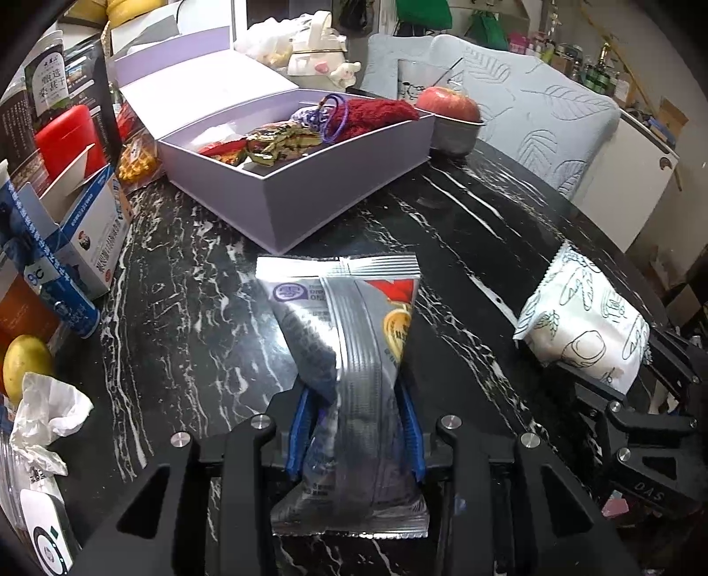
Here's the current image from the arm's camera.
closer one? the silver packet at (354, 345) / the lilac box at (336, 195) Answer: The silver packet.
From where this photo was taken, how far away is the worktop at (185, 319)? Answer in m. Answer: 0.145 m.
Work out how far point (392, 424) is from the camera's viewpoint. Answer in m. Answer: 0.075 m.
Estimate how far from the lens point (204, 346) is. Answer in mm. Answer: 136 mm.
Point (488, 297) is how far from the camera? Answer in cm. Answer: 16.3 cm.
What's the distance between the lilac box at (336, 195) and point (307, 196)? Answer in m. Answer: 0.031 m.
